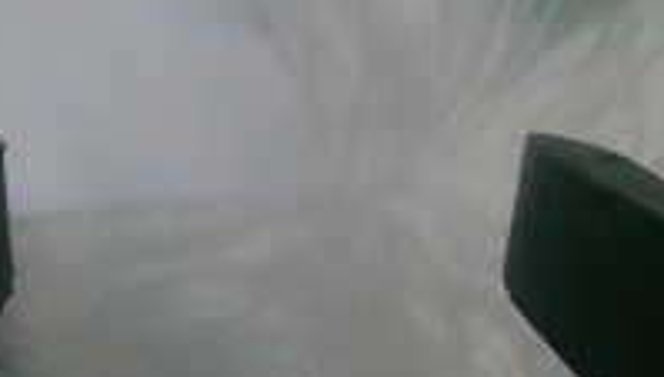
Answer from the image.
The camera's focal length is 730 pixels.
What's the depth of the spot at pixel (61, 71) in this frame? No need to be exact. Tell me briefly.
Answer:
Looks like 185mm.
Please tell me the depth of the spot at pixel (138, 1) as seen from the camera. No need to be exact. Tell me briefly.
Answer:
It's 201mm away.
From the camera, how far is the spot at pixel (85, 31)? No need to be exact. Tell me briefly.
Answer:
It's roughly 192mm from the lens.
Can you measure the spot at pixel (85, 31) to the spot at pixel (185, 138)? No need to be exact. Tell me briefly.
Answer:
approx 45mm
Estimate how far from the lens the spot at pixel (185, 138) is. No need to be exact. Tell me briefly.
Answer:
I'd say 183mm.
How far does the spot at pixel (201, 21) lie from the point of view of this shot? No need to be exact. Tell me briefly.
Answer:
It's 202mm away.
